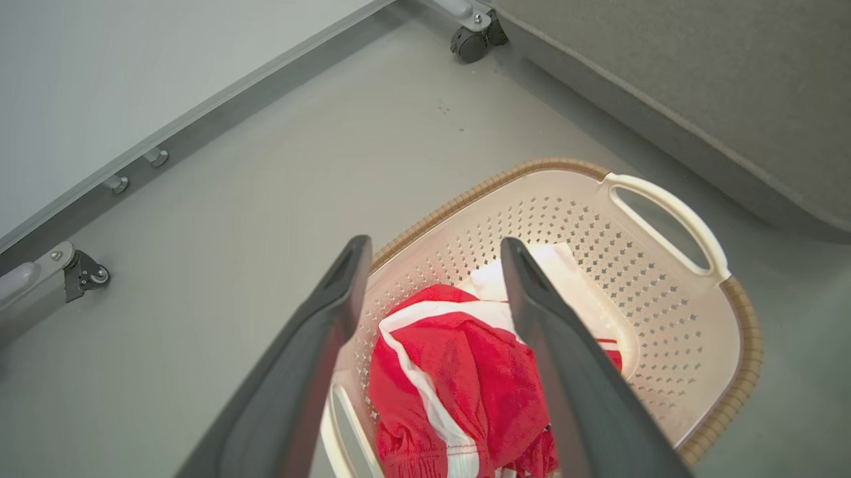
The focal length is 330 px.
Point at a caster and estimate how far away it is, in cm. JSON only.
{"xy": [468, 45], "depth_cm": 57.0}
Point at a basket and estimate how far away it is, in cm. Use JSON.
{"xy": [550, 203], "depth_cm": 33.0}
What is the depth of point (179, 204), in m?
0.554
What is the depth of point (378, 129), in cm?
55.6
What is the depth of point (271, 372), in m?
0.062
